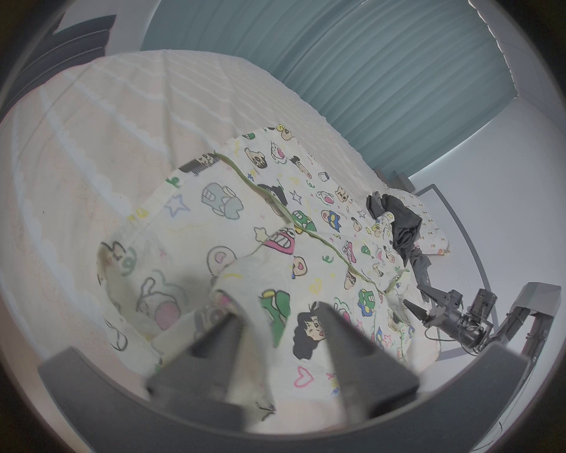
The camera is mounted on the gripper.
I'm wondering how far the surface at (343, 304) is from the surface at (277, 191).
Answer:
About 18.3 centimeters.
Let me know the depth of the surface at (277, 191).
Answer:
About 21.1 centimeters.
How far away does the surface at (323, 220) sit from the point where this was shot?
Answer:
About 26.6 centimeters.
